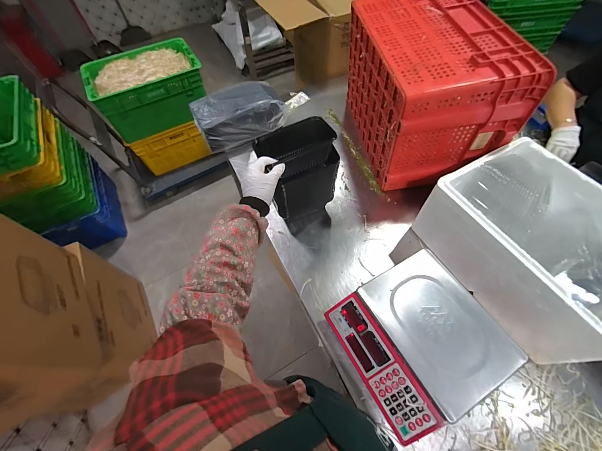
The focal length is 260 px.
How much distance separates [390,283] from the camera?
63.9 cm

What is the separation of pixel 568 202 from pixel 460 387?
0.555 m

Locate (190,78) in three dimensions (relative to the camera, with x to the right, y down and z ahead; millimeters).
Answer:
(-637, -851, 1522)

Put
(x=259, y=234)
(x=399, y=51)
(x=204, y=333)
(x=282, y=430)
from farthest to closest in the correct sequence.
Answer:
(x=399, y=51) > (x=259, y=234) > (x=204, y=333) > (x=282, y=430)

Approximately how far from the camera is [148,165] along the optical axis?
5.877ft

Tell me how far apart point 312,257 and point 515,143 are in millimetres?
627

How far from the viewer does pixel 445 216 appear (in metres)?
0.672

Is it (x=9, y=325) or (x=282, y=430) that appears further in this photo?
(x=9, y=325)

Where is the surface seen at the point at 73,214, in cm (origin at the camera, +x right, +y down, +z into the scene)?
(-128.8, -6.2, 149.2)

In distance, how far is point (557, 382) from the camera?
0.607 metres

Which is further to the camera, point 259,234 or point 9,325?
point 9,325

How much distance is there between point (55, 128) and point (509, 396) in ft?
7.609

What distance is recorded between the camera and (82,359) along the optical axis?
0.909 m

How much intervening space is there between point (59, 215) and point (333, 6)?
1718mm

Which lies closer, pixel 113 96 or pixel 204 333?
pixel 204 333

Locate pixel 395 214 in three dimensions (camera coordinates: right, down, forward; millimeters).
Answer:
(309, -37, 867)

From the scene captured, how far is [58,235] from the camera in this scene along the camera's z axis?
1484 millimetres

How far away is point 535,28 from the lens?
1.627m

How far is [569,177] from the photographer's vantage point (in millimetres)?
655

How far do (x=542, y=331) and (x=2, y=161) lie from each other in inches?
78.11

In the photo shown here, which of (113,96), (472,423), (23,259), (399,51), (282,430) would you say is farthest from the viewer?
(113,96)

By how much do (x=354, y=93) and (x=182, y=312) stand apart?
0.994m

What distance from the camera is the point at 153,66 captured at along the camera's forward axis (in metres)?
1.566
